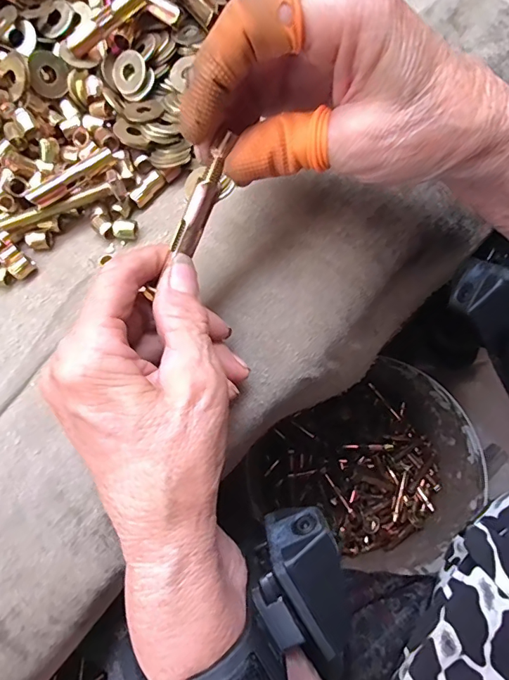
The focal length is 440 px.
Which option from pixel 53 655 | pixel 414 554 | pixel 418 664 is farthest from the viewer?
pixel 414 554

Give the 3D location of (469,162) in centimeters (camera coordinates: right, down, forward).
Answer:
(8.2, -6.7, 16.9)

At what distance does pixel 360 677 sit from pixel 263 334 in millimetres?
217

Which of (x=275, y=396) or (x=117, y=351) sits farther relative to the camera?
(x=275, y=396)

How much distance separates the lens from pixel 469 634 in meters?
0.231

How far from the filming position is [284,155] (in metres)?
0.169

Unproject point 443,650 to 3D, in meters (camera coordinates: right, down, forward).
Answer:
(0.099, 0.162, 0.231)

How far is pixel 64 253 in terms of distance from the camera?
9.32 inches

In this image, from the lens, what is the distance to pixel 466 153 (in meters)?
0.162

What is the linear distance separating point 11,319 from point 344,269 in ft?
0.573

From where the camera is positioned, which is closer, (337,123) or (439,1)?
(337,123)

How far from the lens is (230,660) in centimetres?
16.8

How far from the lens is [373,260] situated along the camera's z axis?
0.763ft

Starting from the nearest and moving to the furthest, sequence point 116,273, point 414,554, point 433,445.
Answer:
point 116,273
point 414,554
point 433,445

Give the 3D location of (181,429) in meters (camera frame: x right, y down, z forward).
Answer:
(-0.024, 0.030, 0.149)

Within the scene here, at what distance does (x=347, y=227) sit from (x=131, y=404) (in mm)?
147

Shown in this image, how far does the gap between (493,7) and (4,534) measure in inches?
15.05

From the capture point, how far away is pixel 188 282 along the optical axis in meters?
0.178

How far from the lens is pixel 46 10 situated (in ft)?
0.795

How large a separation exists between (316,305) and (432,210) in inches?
3.43

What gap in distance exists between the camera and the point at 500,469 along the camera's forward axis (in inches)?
26.80

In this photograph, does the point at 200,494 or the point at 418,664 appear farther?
the point at 418,664
